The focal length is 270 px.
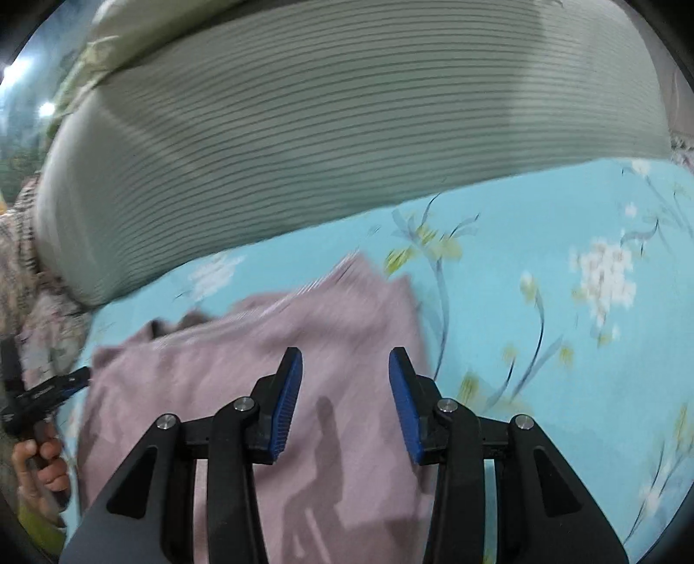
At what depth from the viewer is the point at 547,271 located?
0.480 ft

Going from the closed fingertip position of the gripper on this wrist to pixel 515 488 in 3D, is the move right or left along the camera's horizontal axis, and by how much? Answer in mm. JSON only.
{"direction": "right", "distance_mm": 45}

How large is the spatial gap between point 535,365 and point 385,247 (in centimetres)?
14.7

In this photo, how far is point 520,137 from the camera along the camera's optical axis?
0.677 ft

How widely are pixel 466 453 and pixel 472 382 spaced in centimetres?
8.3

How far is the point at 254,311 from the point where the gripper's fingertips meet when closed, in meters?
0.121

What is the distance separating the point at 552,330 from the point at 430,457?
116 mm

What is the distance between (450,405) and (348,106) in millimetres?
240

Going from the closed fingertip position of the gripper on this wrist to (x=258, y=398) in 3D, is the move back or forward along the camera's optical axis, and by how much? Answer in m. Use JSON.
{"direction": "back", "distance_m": 0.045}

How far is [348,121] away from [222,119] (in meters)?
0.123

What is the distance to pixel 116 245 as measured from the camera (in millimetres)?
301

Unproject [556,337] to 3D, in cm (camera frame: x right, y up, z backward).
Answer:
(12.3, -2.9, -12.0)

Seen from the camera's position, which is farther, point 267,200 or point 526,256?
point 267,200

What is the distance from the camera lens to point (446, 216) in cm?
21.6

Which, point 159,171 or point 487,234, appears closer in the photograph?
point 487,234

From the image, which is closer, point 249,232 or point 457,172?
point 457,172

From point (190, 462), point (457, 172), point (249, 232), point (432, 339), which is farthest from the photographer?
point (249, 232)

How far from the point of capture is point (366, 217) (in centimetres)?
25.5

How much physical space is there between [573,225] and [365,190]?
19.8 centimetres

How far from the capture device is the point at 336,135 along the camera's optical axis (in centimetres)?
22.2

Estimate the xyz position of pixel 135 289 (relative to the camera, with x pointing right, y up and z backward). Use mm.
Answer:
(-366, -3, -364)

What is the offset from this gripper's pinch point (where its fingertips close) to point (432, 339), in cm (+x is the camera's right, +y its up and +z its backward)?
(5.1, 0.5, -2.6)

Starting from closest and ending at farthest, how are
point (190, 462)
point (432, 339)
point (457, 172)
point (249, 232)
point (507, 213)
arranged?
point (190, 462)
point (432, 339)
point (507, 213)
point (457, 172)
point (249, 232)

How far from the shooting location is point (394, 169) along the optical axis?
0.241 metres

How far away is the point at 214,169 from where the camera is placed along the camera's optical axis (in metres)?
0.239

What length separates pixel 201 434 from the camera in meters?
0.067

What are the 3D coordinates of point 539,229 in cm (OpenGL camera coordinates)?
(15.2, 4.5, -16.8)
